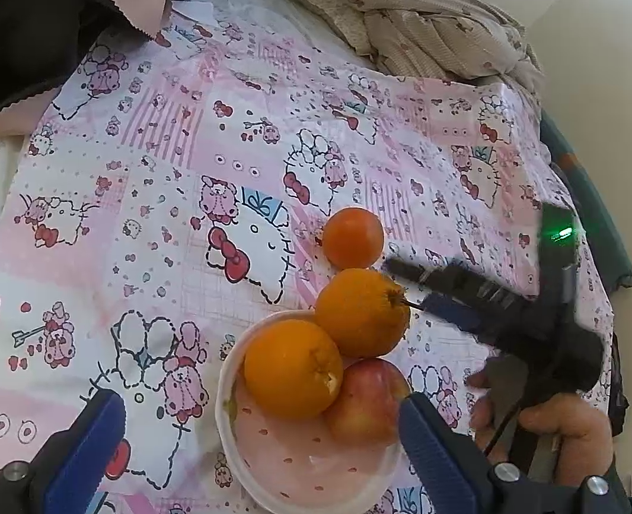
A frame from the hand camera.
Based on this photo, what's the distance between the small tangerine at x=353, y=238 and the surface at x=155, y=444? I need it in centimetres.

28.6cm

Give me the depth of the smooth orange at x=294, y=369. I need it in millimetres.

262mm

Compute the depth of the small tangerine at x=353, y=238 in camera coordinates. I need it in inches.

15.9in

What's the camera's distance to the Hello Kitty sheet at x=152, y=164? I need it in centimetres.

34.1cm

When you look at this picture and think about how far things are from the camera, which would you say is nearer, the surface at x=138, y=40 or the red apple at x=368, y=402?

the red apple at x=368, y=402

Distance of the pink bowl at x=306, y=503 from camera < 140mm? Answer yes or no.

no

